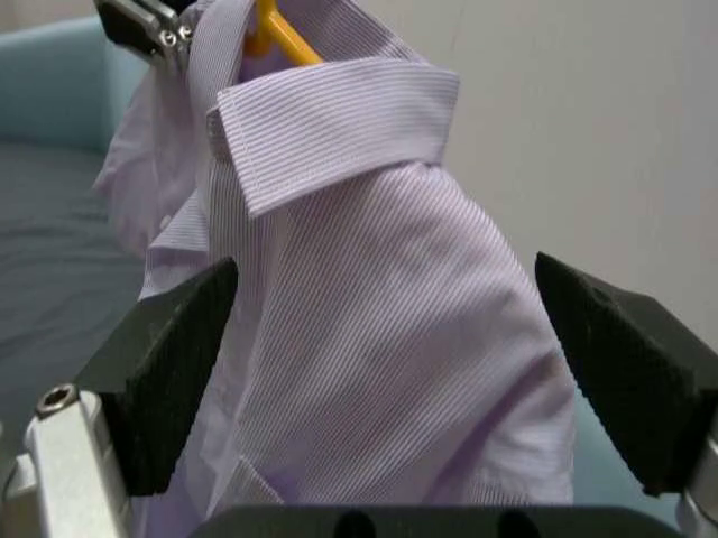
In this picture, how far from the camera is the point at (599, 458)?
about 0.489m
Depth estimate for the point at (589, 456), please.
about 0.496m
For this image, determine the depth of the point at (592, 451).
about 0.494m
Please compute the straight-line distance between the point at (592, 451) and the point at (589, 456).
about 0.008m
